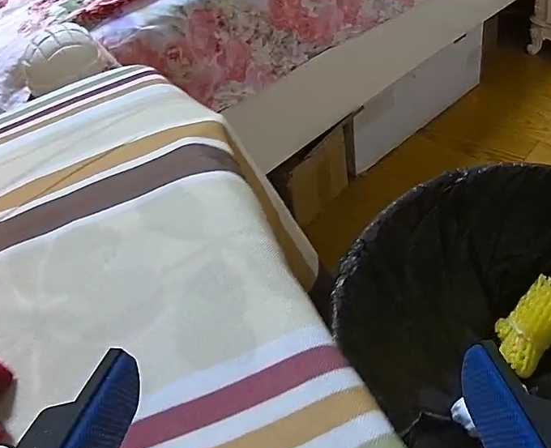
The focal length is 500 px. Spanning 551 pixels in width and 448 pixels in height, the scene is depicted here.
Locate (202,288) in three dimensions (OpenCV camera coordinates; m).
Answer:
(-0.030, 0.027, 0.202)

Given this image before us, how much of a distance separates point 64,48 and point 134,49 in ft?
0.403

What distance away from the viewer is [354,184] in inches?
47.09

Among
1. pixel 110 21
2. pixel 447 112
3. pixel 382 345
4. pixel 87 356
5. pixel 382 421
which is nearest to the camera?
pixel 382 421

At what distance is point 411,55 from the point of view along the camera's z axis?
42.35 inches

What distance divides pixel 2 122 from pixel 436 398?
0.397 metres

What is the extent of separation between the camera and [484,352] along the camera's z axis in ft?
0.333

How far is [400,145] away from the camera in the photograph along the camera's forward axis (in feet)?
4.208

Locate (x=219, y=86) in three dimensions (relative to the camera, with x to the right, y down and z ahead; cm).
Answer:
(-8.3, -20.4, 71.5)

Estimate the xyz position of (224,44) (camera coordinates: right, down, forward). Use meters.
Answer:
(-0.074, -0.258, 0.682)

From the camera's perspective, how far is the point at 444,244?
34.1cm

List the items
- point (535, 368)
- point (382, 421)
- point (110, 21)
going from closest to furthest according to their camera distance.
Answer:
point (382, 421) < point (535, 368) < point (110, 21)

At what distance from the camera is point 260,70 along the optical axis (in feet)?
2.484

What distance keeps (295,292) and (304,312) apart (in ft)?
0.036

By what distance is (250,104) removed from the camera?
778mm

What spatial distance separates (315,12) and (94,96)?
54.1 cm

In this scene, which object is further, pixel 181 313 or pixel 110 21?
pixel 110 21

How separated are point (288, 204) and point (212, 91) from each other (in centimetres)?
36.9

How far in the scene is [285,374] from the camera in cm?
16.9

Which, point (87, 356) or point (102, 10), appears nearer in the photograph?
point (87, 356)

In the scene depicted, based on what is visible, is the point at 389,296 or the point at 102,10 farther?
the point at 102,10

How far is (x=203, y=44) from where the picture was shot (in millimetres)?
657

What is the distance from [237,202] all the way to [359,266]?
0.292 ft
